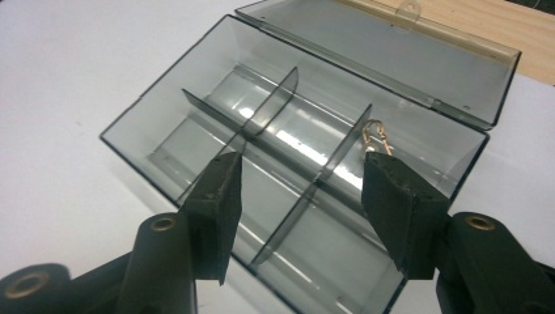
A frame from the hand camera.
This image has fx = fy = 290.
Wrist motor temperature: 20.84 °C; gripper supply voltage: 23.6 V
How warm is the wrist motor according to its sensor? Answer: The wrist motor temperature reads 20.84 °C.
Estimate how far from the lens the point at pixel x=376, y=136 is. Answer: About 0.187 meters
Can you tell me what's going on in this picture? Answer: Two dark gripper fingers are held over an open, see-through divided box that has a small shiny metallic item in one of its sections.
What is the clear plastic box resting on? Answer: It is resting on a white surface.
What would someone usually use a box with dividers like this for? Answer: Sorting and storing small items
